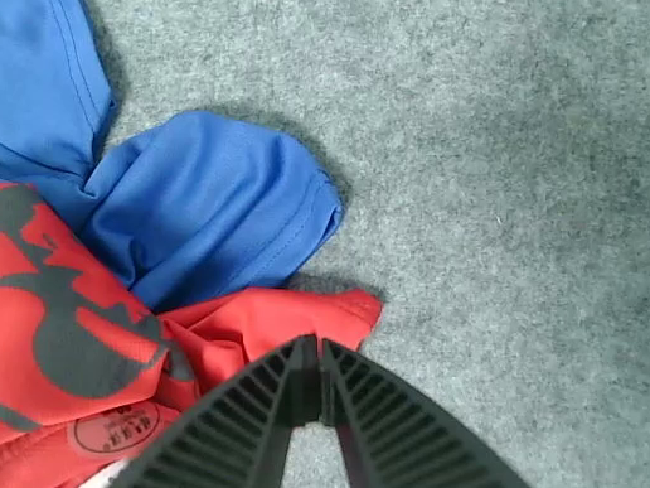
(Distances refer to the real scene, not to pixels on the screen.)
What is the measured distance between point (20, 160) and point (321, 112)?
149 millimetres

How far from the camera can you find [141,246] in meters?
0.267

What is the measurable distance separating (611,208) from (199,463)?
21.3cm

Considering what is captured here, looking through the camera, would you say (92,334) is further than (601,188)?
No

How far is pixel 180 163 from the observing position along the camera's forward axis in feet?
0.860

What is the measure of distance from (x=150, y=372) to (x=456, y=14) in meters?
0.196

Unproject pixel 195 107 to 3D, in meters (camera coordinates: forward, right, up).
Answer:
(0.274, -0.061, 0.064)

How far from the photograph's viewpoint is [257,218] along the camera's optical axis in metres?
0.259

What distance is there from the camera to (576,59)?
242 millimetres

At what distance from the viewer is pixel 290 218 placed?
0.257m

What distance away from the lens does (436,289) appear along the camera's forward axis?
9.93 inches

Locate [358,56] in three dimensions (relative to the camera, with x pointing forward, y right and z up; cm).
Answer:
(25.8, 1.5, 8.5)

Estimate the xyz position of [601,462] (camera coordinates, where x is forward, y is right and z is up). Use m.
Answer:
(0.239, 0.119, -0.094)

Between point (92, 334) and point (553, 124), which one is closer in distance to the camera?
point (92, 334)

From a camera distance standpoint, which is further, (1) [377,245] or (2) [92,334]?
(1) [377,245]

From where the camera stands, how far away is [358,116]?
258 mm

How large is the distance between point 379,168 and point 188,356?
116 millimetres

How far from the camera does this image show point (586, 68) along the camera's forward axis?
0.792ft

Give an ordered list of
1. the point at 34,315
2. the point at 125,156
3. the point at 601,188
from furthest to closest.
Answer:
the point at 125,156 > the point at 601,188 > the point at 34,315

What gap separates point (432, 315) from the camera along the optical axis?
25.3 cm

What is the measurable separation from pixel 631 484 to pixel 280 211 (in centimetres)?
19.3

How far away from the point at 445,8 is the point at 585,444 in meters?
0.200

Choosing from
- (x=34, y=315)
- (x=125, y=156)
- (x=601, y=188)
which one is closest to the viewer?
(x=34, y=315)
